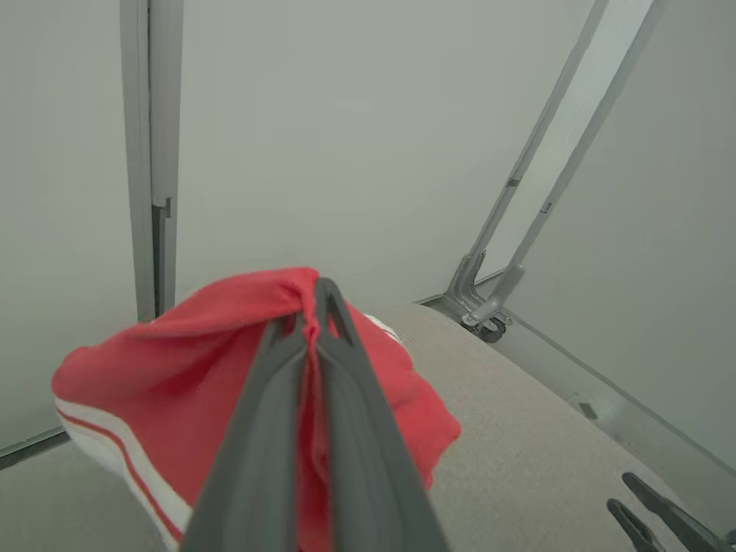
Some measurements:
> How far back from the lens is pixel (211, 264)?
around 60.9 cm
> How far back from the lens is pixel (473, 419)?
around 54.4 cm
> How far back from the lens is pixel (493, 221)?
around 107.3 cm
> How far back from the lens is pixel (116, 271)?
around 50.5 cm
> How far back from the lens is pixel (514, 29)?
around 75.0 cm
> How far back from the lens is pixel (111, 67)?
around 37.7 cm
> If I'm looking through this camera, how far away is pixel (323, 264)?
around 78.1 cm
